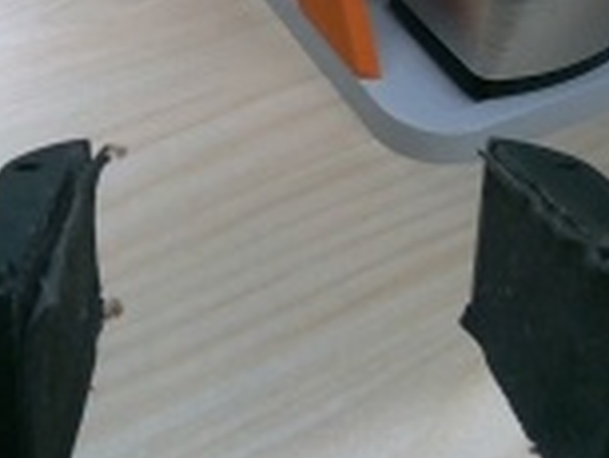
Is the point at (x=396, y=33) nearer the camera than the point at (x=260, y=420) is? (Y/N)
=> N
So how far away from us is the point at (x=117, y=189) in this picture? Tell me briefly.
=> Maybe 23.5 cm.
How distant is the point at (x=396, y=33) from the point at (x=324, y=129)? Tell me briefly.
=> That's roughly 3.9 cm.
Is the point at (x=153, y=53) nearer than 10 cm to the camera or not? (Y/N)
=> N
